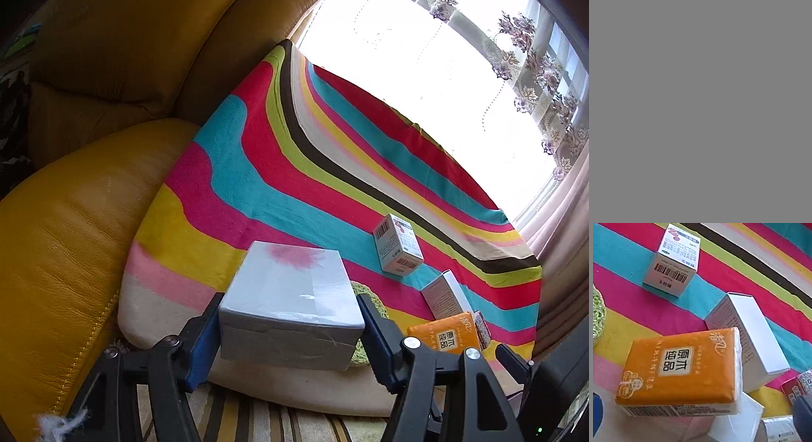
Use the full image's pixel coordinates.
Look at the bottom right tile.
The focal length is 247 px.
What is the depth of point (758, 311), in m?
0.225
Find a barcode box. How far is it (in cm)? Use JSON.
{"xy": [675, 261], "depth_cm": 21.0}
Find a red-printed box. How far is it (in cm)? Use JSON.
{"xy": [810, 388], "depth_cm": 21.7}
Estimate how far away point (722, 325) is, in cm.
21.9
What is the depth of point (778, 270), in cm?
43.0
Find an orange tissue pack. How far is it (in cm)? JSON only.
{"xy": [680, 371], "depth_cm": 13.4}
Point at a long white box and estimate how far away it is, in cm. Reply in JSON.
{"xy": [750, 339], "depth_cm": 19.3}
